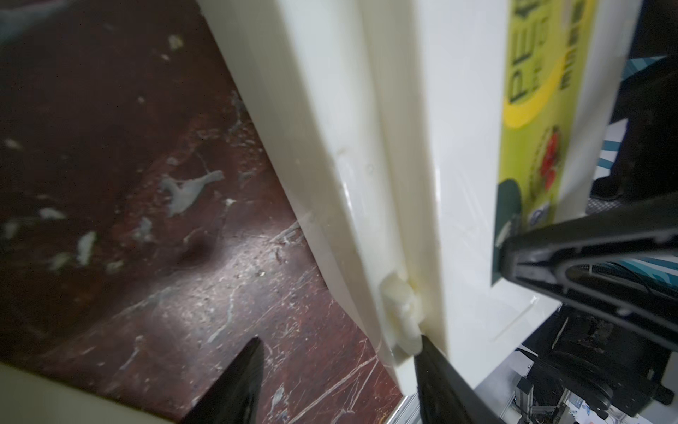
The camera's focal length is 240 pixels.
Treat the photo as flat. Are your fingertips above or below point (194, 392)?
Above.

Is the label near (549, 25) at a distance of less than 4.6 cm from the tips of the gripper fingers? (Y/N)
N.

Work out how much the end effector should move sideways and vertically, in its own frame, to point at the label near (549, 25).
5.4 cm right / 10.0 cm up.

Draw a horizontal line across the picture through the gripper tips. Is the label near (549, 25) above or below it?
Above.

